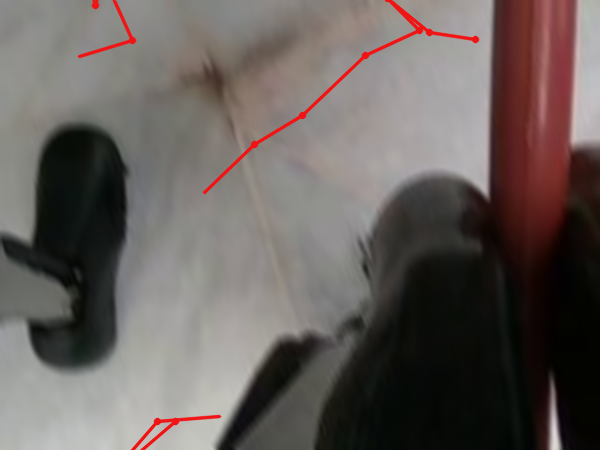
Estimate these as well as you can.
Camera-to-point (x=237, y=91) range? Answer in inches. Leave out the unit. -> 24.5
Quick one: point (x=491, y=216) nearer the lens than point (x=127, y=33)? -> yes
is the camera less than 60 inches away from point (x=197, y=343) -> yes
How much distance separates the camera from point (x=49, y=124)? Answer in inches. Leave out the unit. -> 25.6
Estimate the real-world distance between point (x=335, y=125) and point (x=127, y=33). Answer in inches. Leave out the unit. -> 7.3
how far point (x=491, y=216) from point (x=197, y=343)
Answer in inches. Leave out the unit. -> 23.0
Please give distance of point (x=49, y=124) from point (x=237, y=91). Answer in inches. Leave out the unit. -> 6.2
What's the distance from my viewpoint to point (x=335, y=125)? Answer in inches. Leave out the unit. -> 24.2
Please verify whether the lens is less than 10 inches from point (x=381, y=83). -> no
